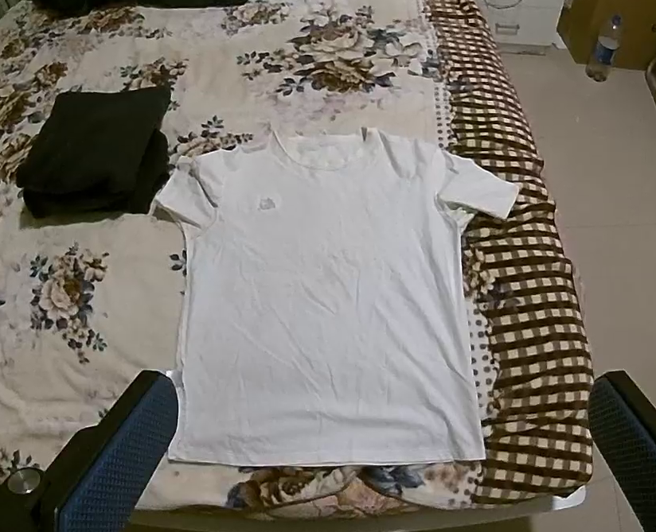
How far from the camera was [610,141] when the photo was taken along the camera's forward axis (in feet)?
5.02

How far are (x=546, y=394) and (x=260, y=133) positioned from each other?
2.343 ft

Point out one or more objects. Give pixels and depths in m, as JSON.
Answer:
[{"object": "brown checked blanket", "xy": [526, 299], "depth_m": 0.753}, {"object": "black garment", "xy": [100, 152], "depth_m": 0.866}]

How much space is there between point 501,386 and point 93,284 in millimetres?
700

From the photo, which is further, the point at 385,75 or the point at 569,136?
the point at 569,136

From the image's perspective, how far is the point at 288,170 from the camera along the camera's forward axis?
906 mm

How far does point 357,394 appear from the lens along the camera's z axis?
0.71 metres

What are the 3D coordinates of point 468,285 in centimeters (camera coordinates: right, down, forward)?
(22.4, 3.3, 77.2)

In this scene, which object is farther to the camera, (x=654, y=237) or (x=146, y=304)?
(x=654, y=237)

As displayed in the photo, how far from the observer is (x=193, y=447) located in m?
0.69

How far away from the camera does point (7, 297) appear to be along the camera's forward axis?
0.80 m

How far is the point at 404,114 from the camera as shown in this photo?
3.187ft

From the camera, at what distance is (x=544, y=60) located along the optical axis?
175.3 centimetres

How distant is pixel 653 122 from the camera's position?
157.0 cm

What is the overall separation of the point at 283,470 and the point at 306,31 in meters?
1.00

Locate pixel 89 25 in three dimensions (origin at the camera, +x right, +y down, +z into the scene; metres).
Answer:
(-0.749, -0.705, 1.253)

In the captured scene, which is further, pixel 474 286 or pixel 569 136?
pixel 569 136

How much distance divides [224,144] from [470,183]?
0.48 metres
